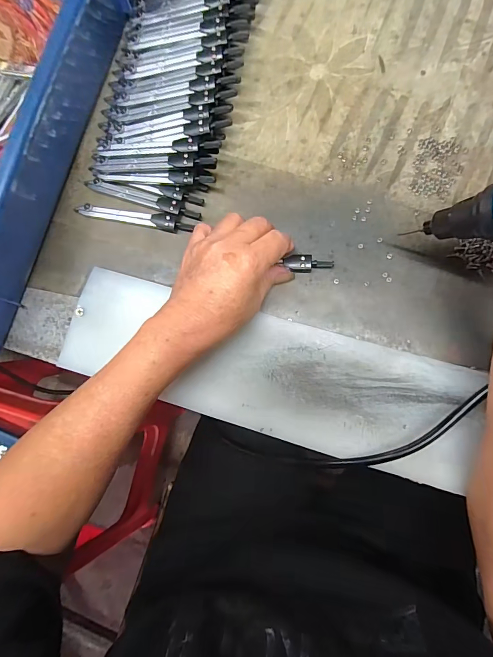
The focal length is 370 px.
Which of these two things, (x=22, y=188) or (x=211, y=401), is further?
(x=22, y=188)

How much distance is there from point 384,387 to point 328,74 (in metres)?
0.282

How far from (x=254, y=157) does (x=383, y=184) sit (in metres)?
0.116

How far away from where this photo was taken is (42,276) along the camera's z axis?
0.339 meters

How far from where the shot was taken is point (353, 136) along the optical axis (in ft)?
1.067

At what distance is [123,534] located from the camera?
71.6 cm

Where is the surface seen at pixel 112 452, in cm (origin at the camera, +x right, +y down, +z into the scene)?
(-9.3, 8.6, 25.6)

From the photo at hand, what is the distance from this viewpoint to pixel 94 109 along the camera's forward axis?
351 millimetres

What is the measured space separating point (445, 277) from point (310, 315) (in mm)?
114

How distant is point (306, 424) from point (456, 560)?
16.4 cm

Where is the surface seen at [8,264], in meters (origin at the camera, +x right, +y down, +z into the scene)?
(-0.200, -0.054, 0.309)

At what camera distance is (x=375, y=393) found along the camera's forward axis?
0.958 ft

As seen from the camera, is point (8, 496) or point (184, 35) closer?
point (8, 496)

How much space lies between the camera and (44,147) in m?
0.342

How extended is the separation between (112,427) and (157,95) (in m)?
0.284

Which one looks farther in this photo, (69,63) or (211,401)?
(69,63)

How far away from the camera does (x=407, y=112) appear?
321 mm

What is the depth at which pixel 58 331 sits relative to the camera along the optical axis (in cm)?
33.1

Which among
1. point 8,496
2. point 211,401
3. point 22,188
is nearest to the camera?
point 8,496

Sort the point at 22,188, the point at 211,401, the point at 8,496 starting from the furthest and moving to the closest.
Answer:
the point at 22,188 > the point at 211,401 > the point at 8,496

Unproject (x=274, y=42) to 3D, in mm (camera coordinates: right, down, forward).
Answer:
(26, -265, 341)

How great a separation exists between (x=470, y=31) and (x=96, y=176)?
0.357 m

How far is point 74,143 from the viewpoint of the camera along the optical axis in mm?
350
